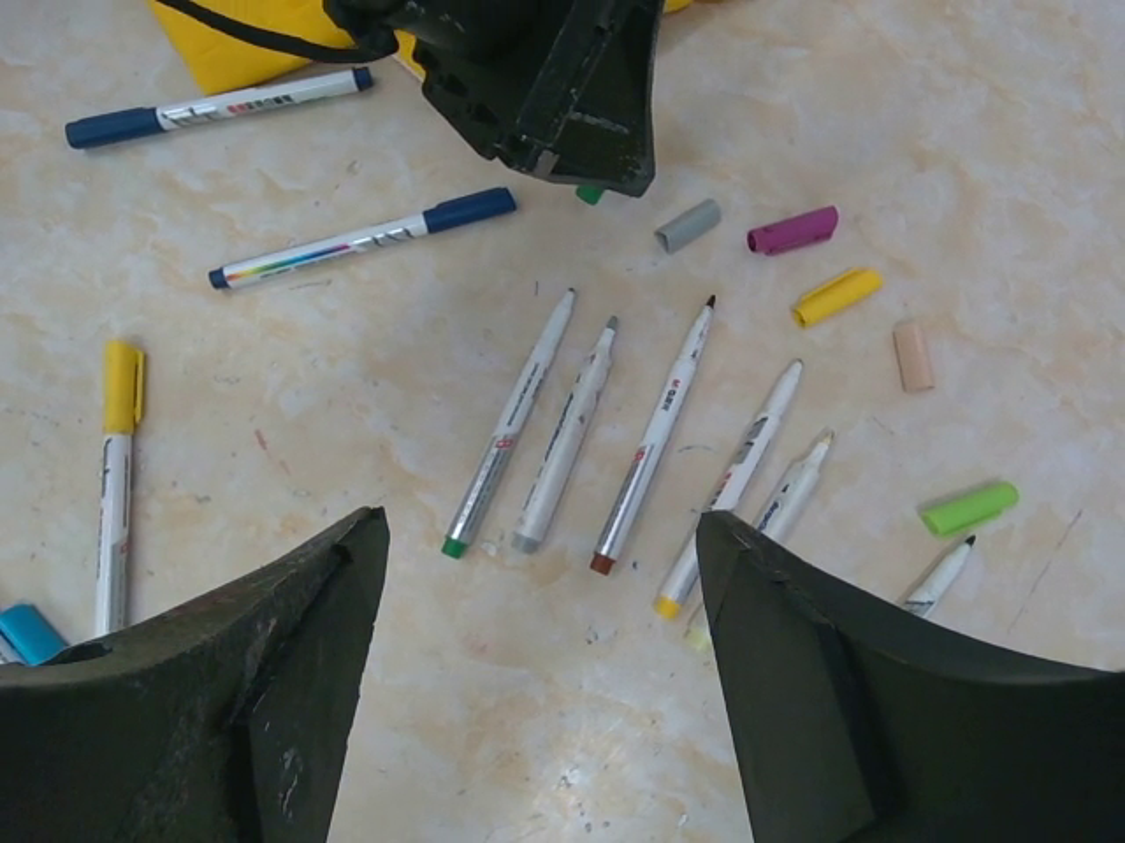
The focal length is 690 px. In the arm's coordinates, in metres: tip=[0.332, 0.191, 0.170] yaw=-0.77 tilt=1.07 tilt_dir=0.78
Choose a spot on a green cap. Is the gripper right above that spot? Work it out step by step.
Green cap: pixel (974, 508)
Where the gripper would land: (534, 541)
Offset right in the picture: about 0.193 m
Offset up in the picture: about 0.015 m
Picture right, in the arm's axes = (cos(yaw), sin(yaw)) = (cos(-0.77), sin(-0.77)) = (0.718, -0.696)
Picture up, in the arm's axes = (-sin(yaw), cos(yaw)) = (0.696, 0.718)
Move = offset right * picture right + offset up * picture up = 0.193 * (0.718, -0.696) + 0.015 * (0.696, 0.718) = (0.149, -0.124) m
Target = tip + move = (0.332, 0.191) + (0.149, -0.124) = (0.481, 0.067) m
Length of the move = sqrt(0.149^2 + (-0.124)^2) = 0.194 m
Lined up (within 0.02 m)? 0.194 >= 0.02, so no
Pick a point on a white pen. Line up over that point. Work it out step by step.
White pen: pixel (565, 446)
Where the gripper would land: (534, 541)
Offset right in the picture: about 0.013 m
Offset up in the picture: about 0.040 m
Picture right, in the arm's axes = (cos(yaw), sin(yaw)) = (cos(-0.77), sin(-0.77)) = (0.718, -0.696)
Picture up, in the arm's axes = (-sin(yaw), cos(yaw)) = (0.696, 0.718)
Move = offset right * picture right + offset up * picture up = 0.013 * (0.718, -0.696) + 0.040 * (0.696, 0.718) = (0.037, 0.020) m
Target = tip + move = (0.332, 0.191) + (0.037, 0.020) = (0.369, 0.211) m
Length of the move = sqrt(0.037^2 + 0.020^2) = 0.042 m
Already lined up (within 0.02 m)? 0.042 >= 0.02, so no
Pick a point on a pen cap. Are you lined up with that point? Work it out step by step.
Pen cap: pixel (853, 285)
Where the gripper would land: (534, 541)
Offset right in the picture: about 0.144 m
Offset up in the picture: about 0.116 m
Picture right, in the arm's axes = (cos(yaw), sin(yaw)) = (cos(-0.77), sin(-0.77)) = (0.718, -0.696)
Picture up, in the arm's axes = (-sin(yaw), cos(yaw)) = (0.696, 0.718)
Move = offset right * picture right + offset up * picture up = 0.144 * (0.718, -0.696) + 0.116 * (0.696, 0.718) = (0.184, -0.017) m
Target = tip + move = (0.332, 0.191) + (0.184, -0.017) = (0.516, 0.174) m
Length of the move = sqrt(0.184^2 + (-0.017)^2) = 0.185 m
Lined up (within 0.02 m)? 0.185 >= 0.02, so no
